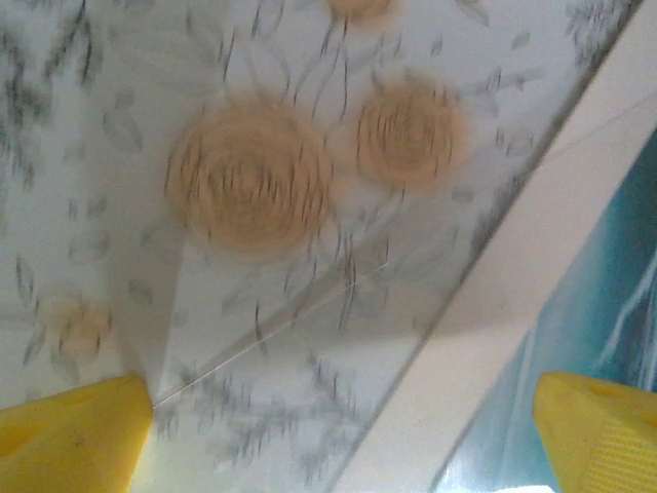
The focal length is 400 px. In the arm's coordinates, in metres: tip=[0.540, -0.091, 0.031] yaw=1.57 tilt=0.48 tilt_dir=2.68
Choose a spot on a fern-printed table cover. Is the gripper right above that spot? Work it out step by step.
Fern-printed table cover: at (300, 344)
Where the gripper would land: (331, 379)
Offset right in the picture ≈ -0.007 m
Offset up in the picture ≈ 0.009 m
Picture right, in the arm's axes = (cos(yaw), sin(yaw)) = (cos(1.57), sin(1.57)) = (0.001, 1.000)
Picture up, in the arm's axes = (-sin(yaw), cos(yaw)) = (-1.000, 0.001)
Move = offset right × picture right + offset up × picture up = -0.007 × (0.001, 1.000) + 0.009 × (-1.000, 0.001) = (-0.009, -0.007) m
Target = tip + move = (0.540, -0.091) + (-0.009, -0.007) = (0.531, -0.098) m
Length of the move = √((-0.009)² + (-0.007)²) = 0.011 m
Lined up (within 0.02 m)? 0.011 < 0.02, so yes
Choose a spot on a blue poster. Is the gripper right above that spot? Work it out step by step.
Blue poster: at (596, 328)
Where the gripper would land: (331, 379)
Offset right in the picture ≈ 0.081 m
Offset up in the picture ≈ 0.008 m
Picture right, in the arm's axes = (cos(yaw), sin(yaw)) = (cos(1.57), sin(1.57)) = (0.001, 1.000)
Picture up, in the arm's axes = (-sin(yaw), cos(yaw)) = (-1.000, 0.001)
Move = offset right × picture right + offset up × picture up = 0.081 × (0.001, 1.000) + 0.008 × (-1.000, 0.001) = (-0.008, 0.081) m
Target = tip + move = (0.540, -0.091) + (-0.008, 0.081) = (0.532, -0.010) m
Length of the move = √((-0.008)² + 0.081²) = 0.081 m
Lined up (within 0.02 m)? 0.081 ≥ 0.02, so no
